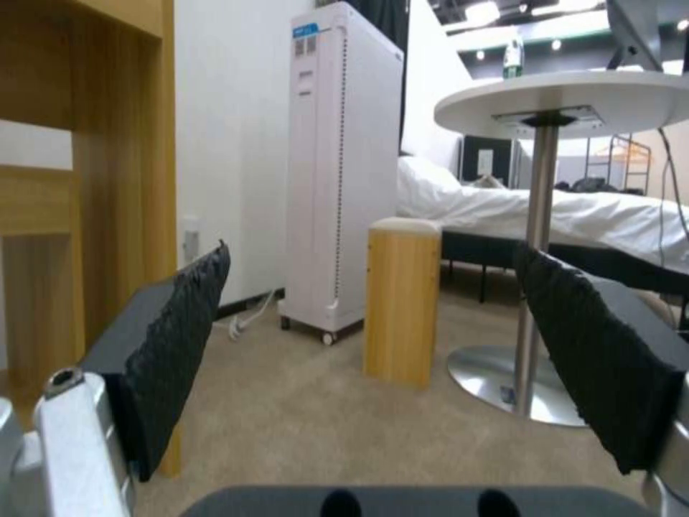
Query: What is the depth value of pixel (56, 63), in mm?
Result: Looks like 789mm.
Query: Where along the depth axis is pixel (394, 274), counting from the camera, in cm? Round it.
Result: Approximately 115cm.
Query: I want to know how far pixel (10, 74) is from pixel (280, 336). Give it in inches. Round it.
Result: They're about 41in apart.
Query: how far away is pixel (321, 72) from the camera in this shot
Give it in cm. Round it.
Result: About 135cm from the camera.
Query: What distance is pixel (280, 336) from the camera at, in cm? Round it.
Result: 150cm, roughly.
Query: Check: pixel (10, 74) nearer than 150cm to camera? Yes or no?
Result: Yes.
